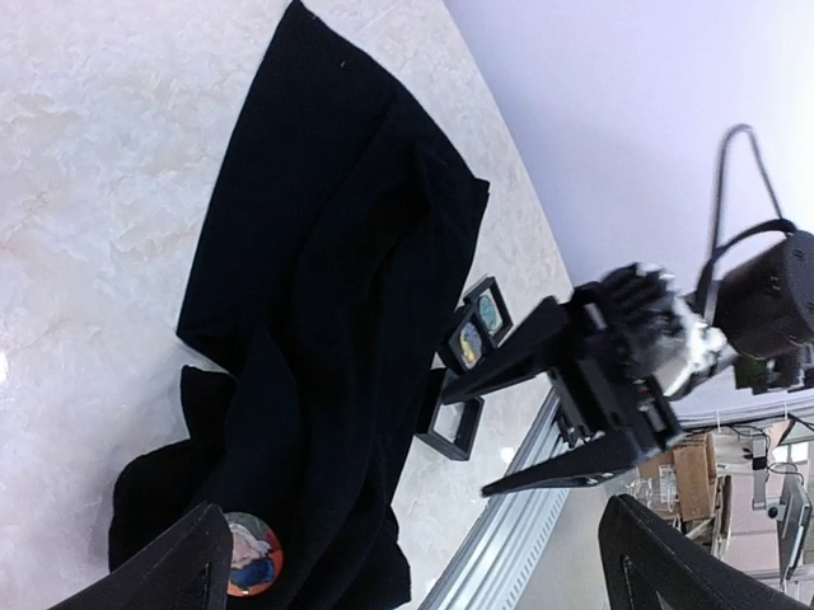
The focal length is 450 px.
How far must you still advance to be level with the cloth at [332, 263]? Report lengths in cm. 27.0 cm
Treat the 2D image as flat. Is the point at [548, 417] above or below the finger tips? Above
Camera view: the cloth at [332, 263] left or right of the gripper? Left
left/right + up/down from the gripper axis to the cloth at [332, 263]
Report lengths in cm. Left 5.9 cm / down 3.3 cm
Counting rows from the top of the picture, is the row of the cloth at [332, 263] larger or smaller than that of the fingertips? Smaller
